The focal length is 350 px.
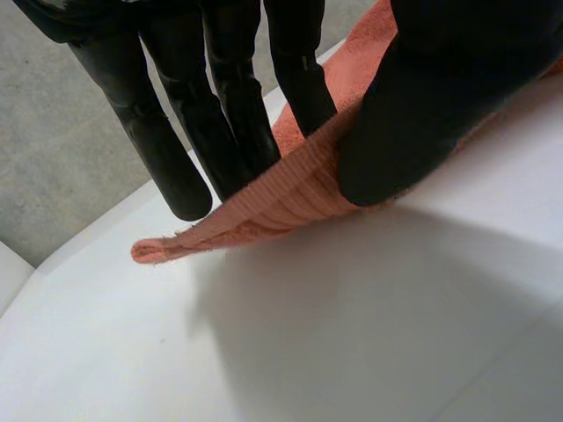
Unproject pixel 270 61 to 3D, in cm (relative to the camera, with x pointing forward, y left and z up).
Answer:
(57.0, 2.0, 25.2)

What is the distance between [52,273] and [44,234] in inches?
6.96

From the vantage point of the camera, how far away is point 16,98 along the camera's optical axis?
1.538ft

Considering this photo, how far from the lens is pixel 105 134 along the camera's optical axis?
51.7cm

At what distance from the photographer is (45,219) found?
52.0 cm

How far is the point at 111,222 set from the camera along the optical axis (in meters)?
0.464

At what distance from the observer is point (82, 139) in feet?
1.668

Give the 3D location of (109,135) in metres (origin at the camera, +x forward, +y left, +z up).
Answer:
(0.519, 0.261, 0.118)

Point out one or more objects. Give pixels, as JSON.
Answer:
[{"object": "ribbed hem", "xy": [290, 194]}]

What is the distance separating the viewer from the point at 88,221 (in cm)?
54.0

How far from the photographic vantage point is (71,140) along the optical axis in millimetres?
504

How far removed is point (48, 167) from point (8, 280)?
0.166 m

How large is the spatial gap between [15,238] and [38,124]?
0.175 metres

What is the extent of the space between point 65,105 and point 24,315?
306 mm

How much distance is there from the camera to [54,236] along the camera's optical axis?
1.738 feet
